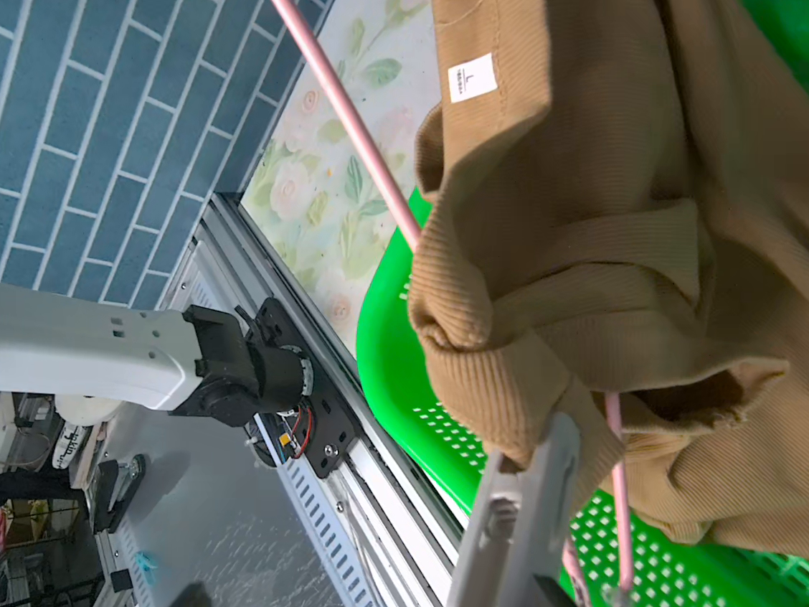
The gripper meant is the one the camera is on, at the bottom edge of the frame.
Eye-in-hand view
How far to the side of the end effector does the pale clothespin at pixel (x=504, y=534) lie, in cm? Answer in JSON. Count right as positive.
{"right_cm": 3.2}
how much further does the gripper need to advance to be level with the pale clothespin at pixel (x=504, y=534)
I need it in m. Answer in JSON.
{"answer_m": 0.013}
